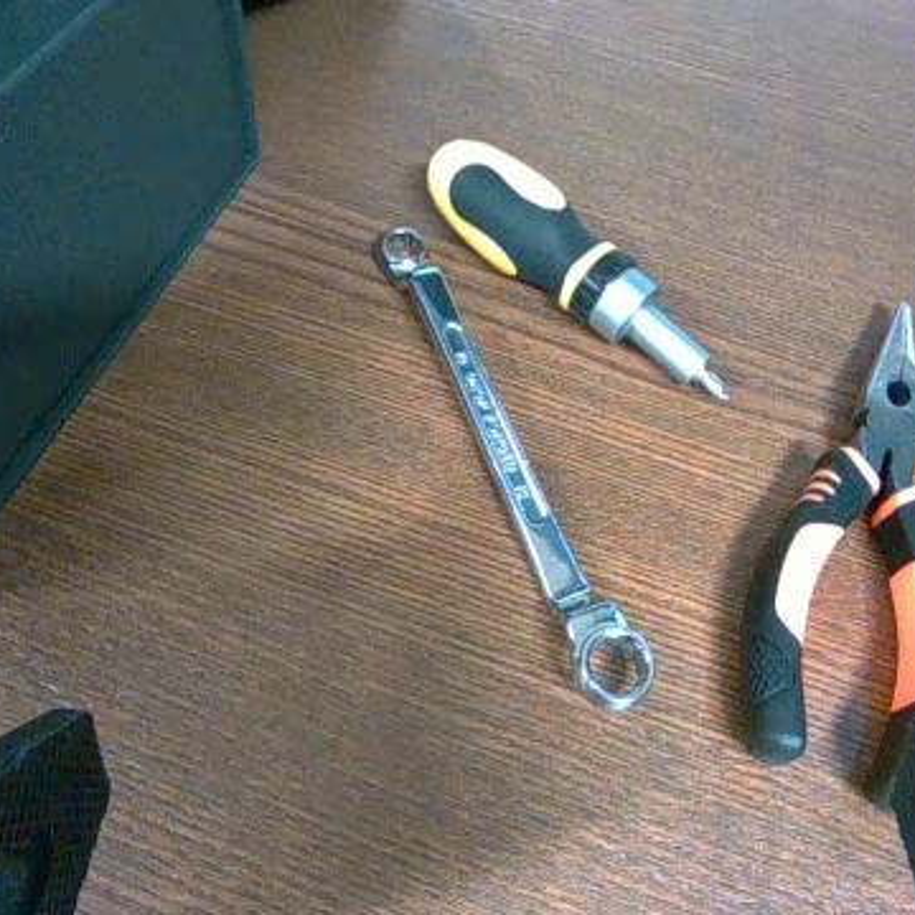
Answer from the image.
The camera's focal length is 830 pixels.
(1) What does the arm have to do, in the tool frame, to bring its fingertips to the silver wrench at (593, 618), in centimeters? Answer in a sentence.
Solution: It's 2.3 centimetres to the right, 5.0 centimetres down and 9.7 centimetres forward.
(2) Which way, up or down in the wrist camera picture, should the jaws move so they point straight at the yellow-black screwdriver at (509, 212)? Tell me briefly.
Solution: Up, toward the yellow-black screwdriver.
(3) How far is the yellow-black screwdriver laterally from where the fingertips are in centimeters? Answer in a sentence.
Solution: My estimate is 0.2 centimetres to the right.
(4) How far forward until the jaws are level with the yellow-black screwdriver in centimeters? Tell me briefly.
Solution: 18.8 centimetres.
